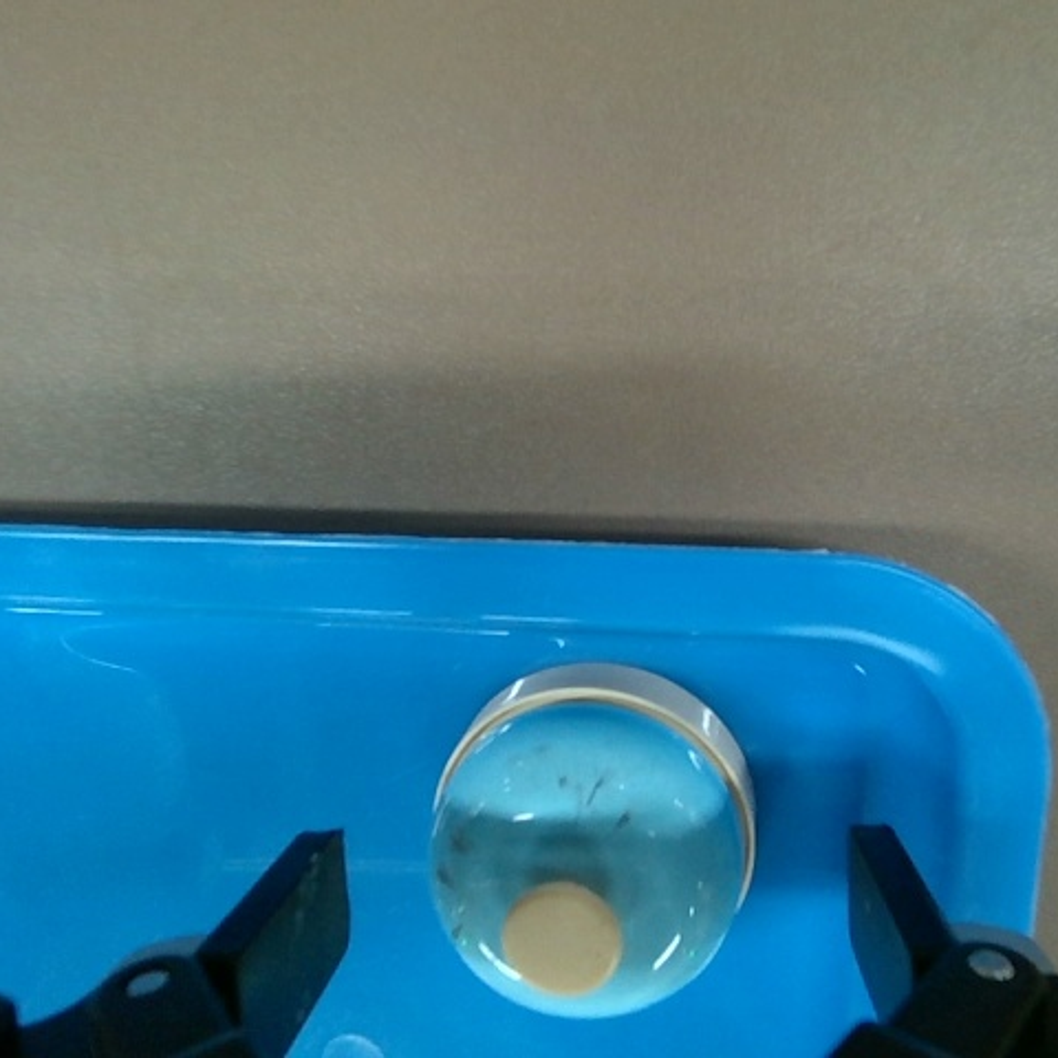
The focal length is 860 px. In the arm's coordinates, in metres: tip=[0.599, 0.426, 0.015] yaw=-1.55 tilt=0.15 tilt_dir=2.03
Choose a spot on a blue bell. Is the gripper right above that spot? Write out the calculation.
Blue bell: pixel (596, 836)
Going straight down, the gripper lands at: (597, 842)
Gap right in the image ~ 0.004 m
Gap up in the image ~ 0.014 m
Image right, in the arm's axes = (cos(yaw), sin(yaw)) = (cos(-1.55), sin(-1.55)) = (0.021, -1.000)
Image up, in the arm's axes = (-sin(yaw), cos(yaw)) = (1.000, 0.021)
Move = gap right * image right + gap up * image up = 0.004 * (0.021, -1.000) + 0.014 * (1.000, 0.021) = (0.014, -0.004) m
Target = tip + move = (0.599, 0.426) + (0.014, -0.004) = (0.613, 0.422) m
Distance to move = sqrt(0.014**2 + (-0.004)**2) = 0.015 m
Lined up (within 0.02 m)? 0.015 < 0.02, so yes
